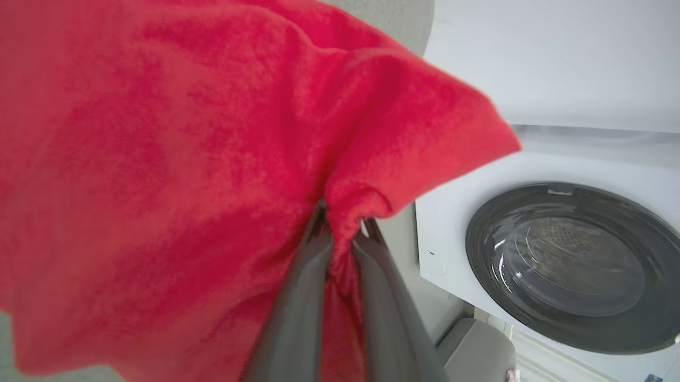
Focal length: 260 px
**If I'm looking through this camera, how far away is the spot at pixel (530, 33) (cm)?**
47.6cm

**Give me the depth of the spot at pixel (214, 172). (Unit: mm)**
119mm

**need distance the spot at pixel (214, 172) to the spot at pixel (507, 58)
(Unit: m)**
0.670m

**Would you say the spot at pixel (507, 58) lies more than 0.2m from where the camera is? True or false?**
true

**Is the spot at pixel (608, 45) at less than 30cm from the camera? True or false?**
false

